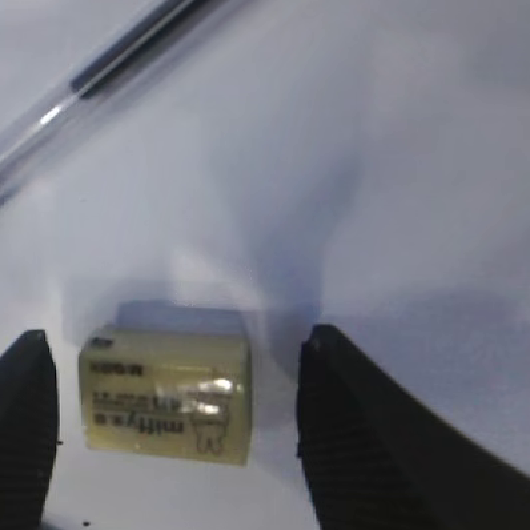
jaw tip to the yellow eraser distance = 1cm
